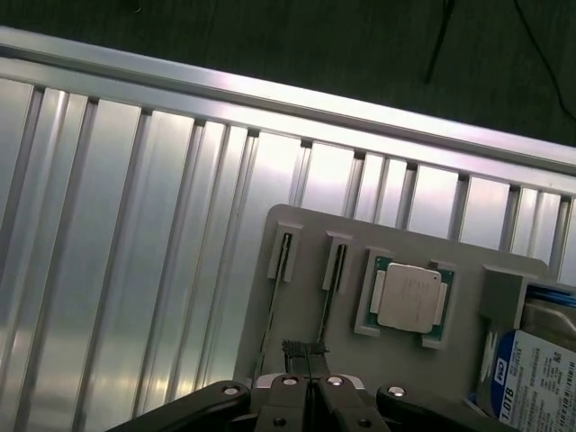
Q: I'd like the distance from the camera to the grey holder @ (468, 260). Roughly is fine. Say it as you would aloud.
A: Twenty-five centimetres.
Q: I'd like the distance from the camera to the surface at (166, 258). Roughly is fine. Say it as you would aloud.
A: Twenty-five centimetres.
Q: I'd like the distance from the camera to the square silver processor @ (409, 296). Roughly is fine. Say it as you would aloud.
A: Twenty-four centimetres.
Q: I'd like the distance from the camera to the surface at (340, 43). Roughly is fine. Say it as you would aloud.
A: One hundred thirteen centimetres.
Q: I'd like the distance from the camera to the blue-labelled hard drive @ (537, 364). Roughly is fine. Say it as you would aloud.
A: Twenty centimetres.
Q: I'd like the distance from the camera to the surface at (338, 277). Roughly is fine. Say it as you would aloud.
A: Twenty-three centimetres.
